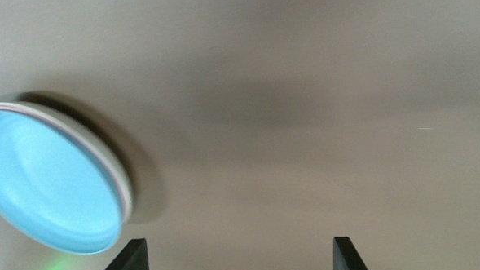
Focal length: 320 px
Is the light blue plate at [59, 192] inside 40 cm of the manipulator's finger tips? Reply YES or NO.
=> YES
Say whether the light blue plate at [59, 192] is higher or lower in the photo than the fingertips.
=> higher
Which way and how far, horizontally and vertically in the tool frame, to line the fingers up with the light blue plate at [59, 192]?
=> 24.3 cm to the left and 4.9 cm down
